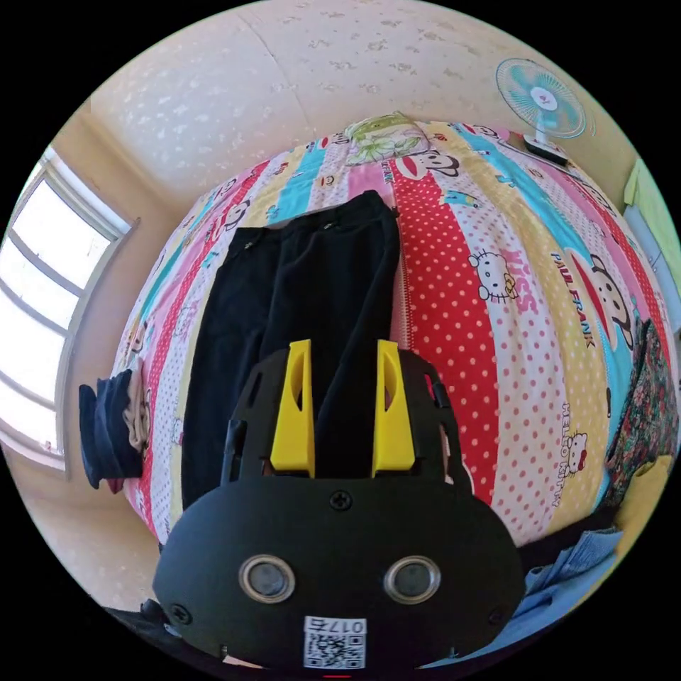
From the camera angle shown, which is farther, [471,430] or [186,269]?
[186,269]

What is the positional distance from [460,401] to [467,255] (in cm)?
19.1

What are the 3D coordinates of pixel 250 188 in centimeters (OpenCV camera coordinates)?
(-35.0, -60.6, 56.2)

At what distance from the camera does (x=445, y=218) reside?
25.1 centimetres

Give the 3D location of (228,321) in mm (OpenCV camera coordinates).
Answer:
(-188, -44, 297)

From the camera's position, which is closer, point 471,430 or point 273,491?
point 273,491

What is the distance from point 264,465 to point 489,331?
23.7 cm

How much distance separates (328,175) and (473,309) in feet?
1.688

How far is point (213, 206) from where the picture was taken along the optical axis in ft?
2.106

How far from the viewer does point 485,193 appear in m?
0.242

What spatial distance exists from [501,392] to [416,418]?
16.3 centimetres

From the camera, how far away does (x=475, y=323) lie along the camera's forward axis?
0.193 m

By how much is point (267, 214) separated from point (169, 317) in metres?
0.381

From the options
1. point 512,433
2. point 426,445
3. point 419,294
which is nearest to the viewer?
point 426,445

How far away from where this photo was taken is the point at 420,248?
0.246 metres

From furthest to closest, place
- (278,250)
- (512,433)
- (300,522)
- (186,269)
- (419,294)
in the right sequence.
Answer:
(186,269), (278,250), (419,294), (512,433), (300,522)

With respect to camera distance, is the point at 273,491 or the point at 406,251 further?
the point at 406,251

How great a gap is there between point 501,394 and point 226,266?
0.494 metres

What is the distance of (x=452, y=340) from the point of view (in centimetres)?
19.7

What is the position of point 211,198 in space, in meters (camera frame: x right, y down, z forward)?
(-0.662, -0.756, 0.707)

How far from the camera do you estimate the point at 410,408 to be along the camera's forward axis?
0.077m

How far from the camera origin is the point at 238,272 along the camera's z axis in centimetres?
32.8

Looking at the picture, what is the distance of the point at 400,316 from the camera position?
0.226 m
